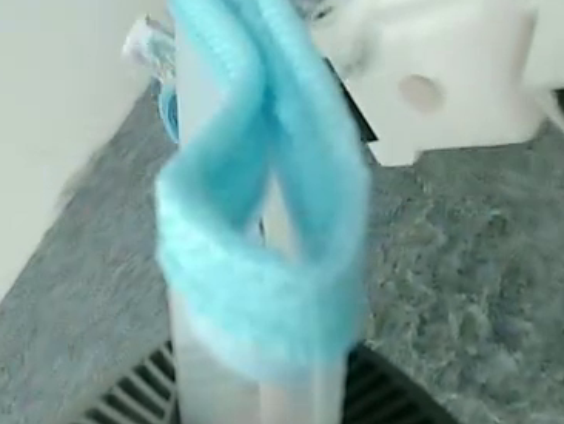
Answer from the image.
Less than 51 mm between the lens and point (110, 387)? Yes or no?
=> No
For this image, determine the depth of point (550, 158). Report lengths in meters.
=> 0.341 m
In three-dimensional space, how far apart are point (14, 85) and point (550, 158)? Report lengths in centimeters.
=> 38.7 cm
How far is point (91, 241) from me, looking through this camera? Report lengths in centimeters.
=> 48.4 cm
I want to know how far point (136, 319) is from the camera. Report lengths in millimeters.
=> 439 mm
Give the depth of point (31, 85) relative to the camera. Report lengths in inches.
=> 21.1 in
